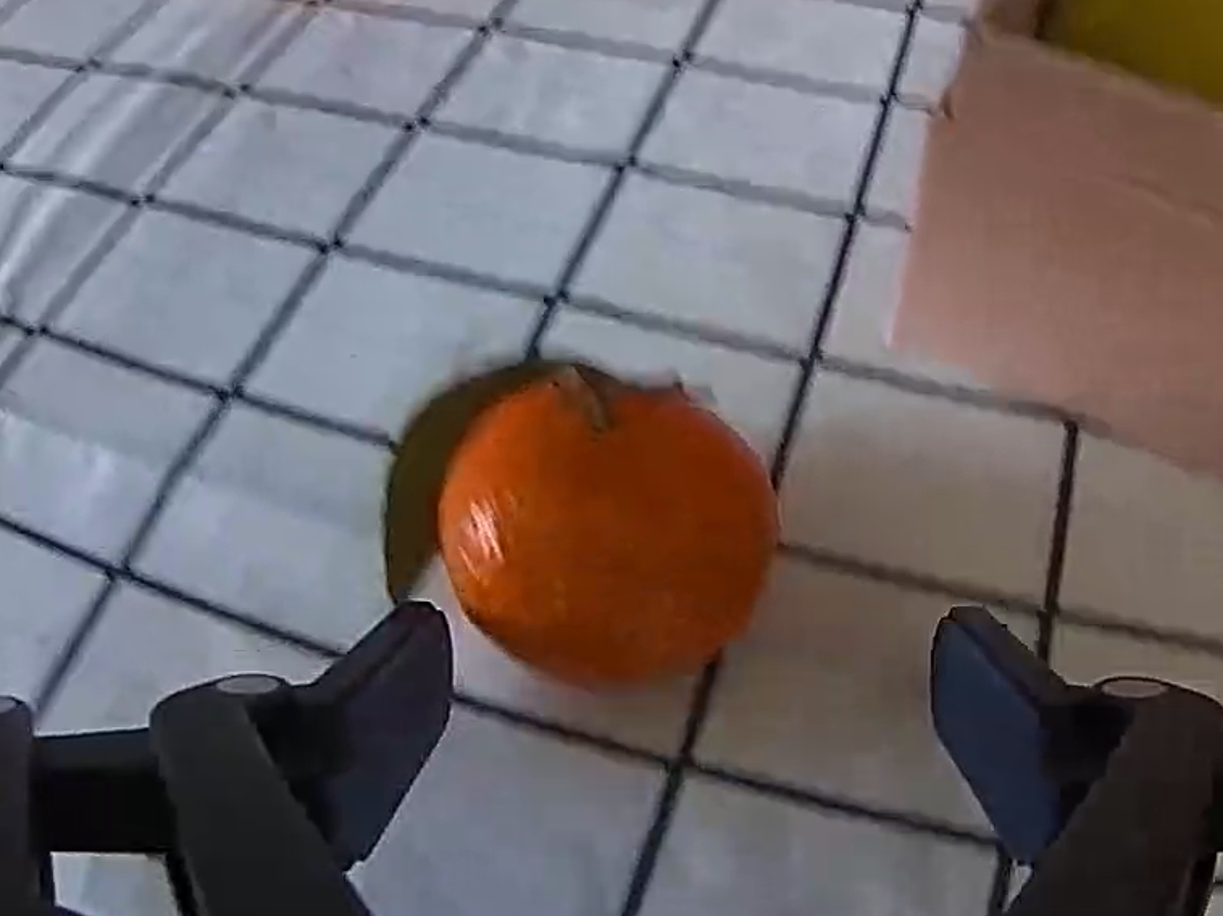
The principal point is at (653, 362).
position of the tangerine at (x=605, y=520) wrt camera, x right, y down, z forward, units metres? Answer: (-0.009, 0.021, 0.147)
